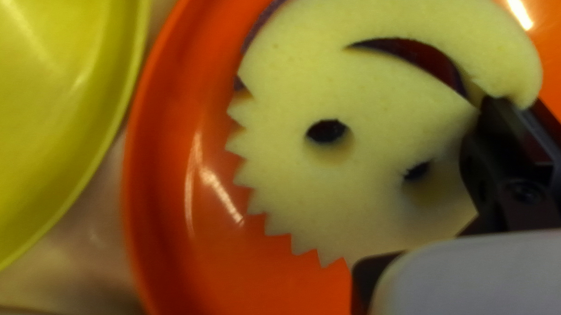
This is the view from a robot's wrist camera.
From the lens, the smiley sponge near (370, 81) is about 142 millimeters away.
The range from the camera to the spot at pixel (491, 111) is 139 millimeters.
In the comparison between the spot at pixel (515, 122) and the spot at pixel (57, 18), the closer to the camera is the spot at pixel (515, 122).
